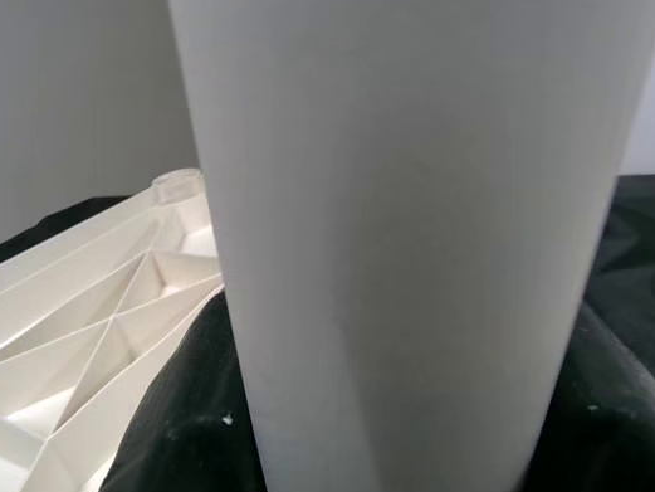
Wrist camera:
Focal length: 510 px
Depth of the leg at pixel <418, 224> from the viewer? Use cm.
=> 5.3 cm
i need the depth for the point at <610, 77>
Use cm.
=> 5.0 cm
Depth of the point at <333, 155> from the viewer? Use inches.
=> 2.0 in
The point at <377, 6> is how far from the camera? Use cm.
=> 4.4 cm
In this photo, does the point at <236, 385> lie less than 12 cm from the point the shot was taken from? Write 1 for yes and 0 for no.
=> 1
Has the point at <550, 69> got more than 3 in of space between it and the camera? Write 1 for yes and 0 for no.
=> 0
